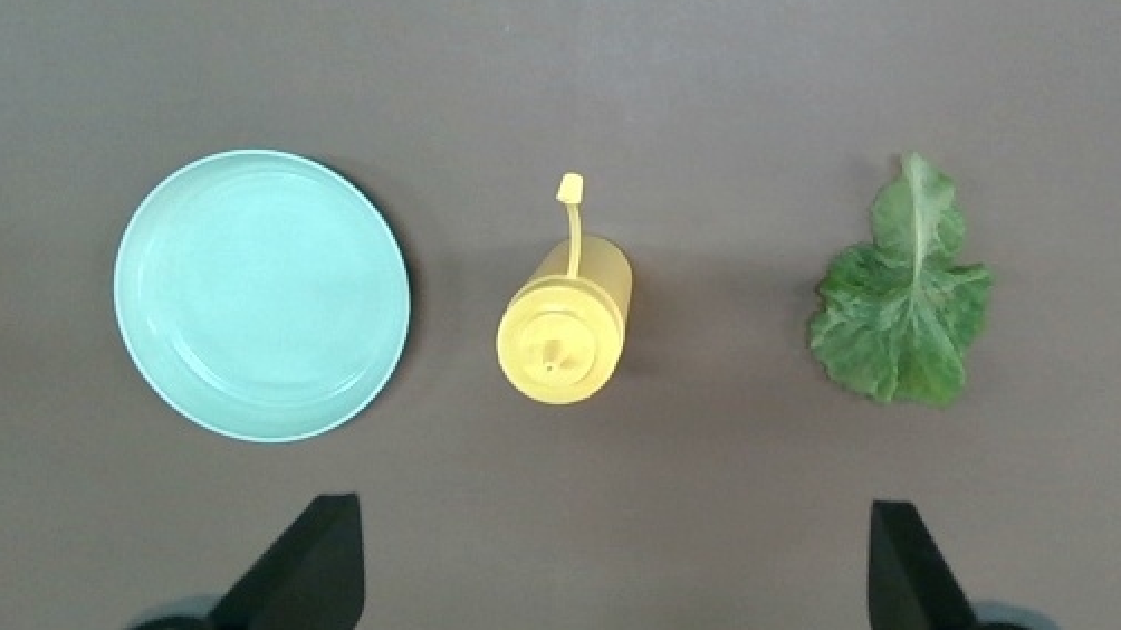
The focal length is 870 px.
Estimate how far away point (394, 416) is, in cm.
60.6
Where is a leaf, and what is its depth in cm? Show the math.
Position in the image: (896, 320)
Opposite edges: (871, 399), (941, 173)
Span in the image = √((941 - 871)² + (399 - 173)²) = 237 px
Real span ≈ 16.1 cm
Depth = focal length · real span / span in the image = 870 · 16.1 / 237 = 59.1 cm
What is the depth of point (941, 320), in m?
0.585
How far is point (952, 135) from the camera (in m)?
0.581
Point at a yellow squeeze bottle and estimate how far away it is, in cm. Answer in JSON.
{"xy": [566, 325], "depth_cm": 42.6}
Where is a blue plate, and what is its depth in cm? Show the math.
Position in the image: (262, 280)
Opposite edges: (115, 296), (407, 296)
Span in the image = 407 - 115 = 292 px
Real span ≈ 19.5 cm
Depth = focal length · real span / span in the image = 870 · 19.5 / 292 = 58.1 cm
